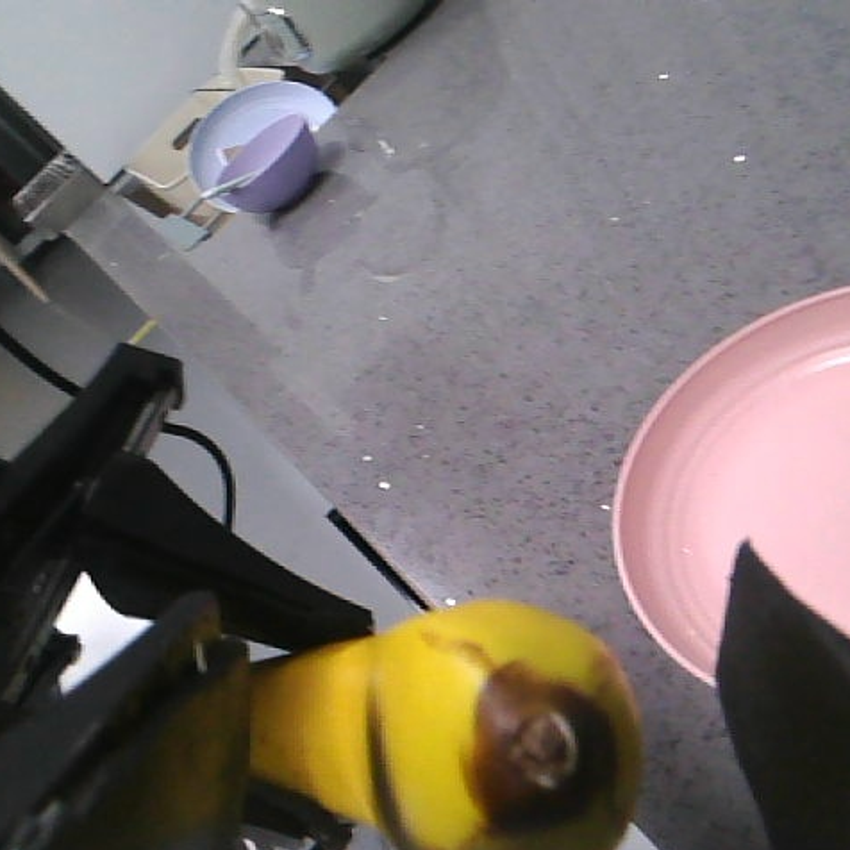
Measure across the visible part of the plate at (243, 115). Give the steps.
Physical span ≈ 20.0 cm
Opposite edges: (189, 157), (317, 90)
Span in pixels = √((317 − 189)² + (157 − 90)²) = 144 px
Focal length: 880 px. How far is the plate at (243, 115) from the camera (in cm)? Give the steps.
Distance from the camera = focal length × physical span ÷ span in pixels = 880 × 20.0 ÷ 144 = 122.2 cm
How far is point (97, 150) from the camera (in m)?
1.630
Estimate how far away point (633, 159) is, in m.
0.633
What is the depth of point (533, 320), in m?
0.574
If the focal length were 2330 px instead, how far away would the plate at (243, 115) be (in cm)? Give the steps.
Distance from the camera = focal length × physical span ÷ span in pixels = 2330 × 20.0 ÷ 144 = 323.6 cm
